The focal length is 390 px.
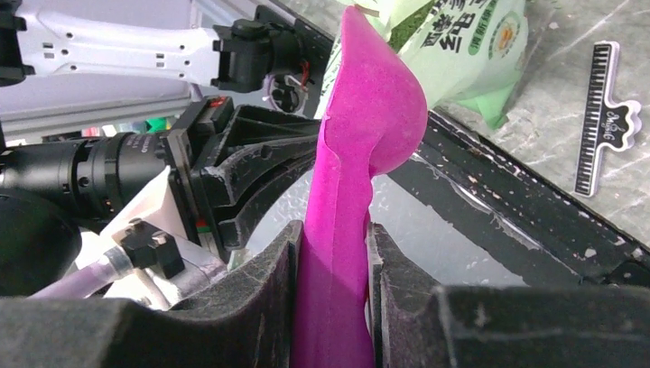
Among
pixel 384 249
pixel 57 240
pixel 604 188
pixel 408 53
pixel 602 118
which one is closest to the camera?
pixel 384 249

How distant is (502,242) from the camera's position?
1.498ft

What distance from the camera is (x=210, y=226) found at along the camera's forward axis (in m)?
0.209

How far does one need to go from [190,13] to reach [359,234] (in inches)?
30.92

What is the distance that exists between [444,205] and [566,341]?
0.489 metres

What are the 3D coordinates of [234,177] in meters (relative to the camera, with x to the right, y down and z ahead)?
(-0.047, -0.004, 0.208)

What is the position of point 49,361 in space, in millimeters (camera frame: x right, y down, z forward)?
(-22, 14, 33)

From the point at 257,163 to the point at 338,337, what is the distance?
134mm

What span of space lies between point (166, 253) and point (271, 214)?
618mm

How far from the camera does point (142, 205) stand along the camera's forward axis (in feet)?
0.593

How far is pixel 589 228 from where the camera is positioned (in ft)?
1.276

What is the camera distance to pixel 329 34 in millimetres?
558

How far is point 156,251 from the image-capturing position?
0.498ft

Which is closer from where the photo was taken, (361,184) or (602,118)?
(361,184)

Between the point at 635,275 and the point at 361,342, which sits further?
the point at 635,275

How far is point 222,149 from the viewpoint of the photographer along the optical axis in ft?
0.710

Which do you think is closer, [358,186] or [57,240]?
[358,186]

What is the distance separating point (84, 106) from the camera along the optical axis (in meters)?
0.757

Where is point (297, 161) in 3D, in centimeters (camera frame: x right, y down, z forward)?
(-1.7, -1.5, 25.6)

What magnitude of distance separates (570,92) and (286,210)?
1.647 ft

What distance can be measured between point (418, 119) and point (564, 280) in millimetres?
367

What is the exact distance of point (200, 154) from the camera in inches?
8.30

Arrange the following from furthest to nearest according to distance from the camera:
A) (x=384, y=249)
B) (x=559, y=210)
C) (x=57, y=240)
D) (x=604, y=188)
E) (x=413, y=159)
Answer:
(x=413, y=159), (x=559, y=210), (x=604, y=188), (x=57, y=240), (x=384, y=249)
